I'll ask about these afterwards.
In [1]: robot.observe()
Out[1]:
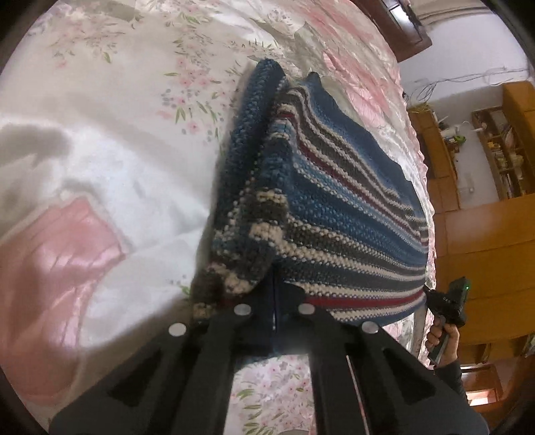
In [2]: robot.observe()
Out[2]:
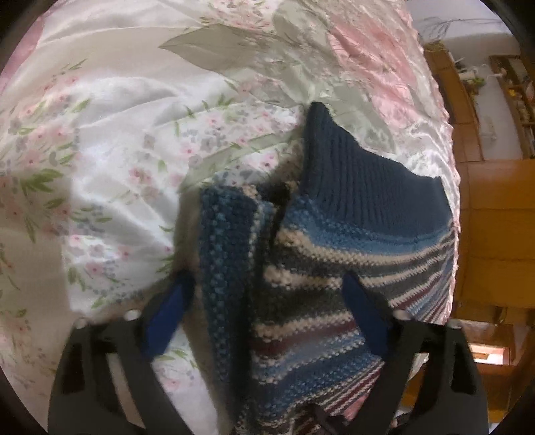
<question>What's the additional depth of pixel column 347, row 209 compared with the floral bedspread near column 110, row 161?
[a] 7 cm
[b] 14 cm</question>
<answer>[a] 7 cm</answer>
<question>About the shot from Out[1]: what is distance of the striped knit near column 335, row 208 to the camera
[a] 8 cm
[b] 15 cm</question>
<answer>[b] 15 cm</answer>
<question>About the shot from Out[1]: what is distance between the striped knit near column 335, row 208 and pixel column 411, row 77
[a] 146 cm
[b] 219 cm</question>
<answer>[b] 219 cm</answer>
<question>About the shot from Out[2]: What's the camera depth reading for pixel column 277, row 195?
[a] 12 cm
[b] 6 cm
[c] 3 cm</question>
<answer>[a] 12 cm</answer>
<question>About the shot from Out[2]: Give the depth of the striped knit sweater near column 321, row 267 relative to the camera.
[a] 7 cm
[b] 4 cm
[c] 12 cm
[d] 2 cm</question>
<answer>[c] 12 cm</answer>
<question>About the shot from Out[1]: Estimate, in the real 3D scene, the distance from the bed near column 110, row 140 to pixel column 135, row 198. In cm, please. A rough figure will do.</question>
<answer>3 cm</answer>
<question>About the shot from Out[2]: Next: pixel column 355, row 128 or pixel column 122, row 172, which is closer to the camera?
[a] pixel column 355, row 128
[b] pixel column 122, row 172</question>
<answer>[b] pixel column 122, row 172</answer>
